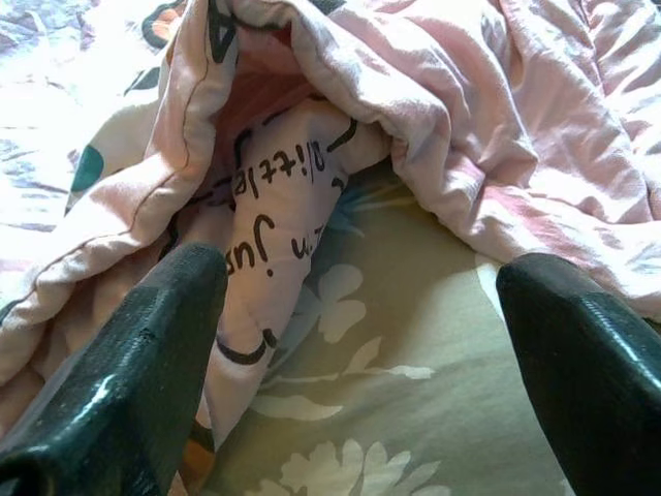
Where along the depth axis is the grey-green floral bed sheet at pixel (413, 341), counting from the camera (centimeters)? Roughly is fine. 20 cm or so.
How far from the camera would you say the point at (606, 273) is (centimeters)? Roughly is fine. Its depth is about 19 cm.
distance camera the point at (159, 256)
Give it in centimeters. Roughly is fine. Its depth is about 18 cm.
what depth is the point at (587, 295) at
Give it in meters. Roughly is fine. Close to 0.07 m.
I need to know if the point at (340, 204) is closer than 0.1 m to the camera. No
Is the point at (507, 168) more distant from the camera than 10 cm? Yes
